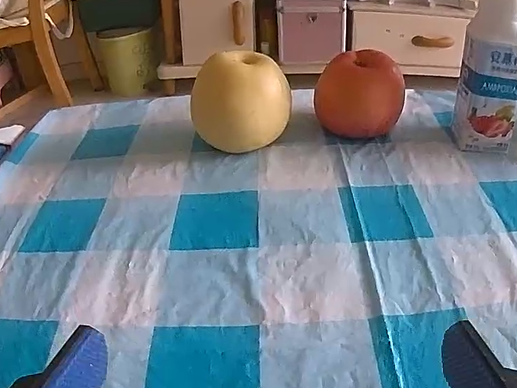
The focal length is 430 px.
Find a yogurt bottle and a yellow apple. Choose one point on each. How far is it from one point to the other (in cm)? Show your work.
Yogurt bottle: at (495, 50), depth ≈ 28.1 cm
Yellow apple: at (241, 91), depth ≈ 30.0 cm
Offset across the image ≈ 19.3 cm
Depth offset = 30.0 - 28.1 = 1.9 cm
Distance = sqrt(offset across the image^2 + depth offset^2) = sqrt(19.3^2 + 1.9^2) = 19.4 cm
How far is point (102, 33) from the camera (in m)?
1.366
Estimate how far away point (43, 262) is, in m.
0.249
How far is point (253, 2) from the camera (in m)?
1.244
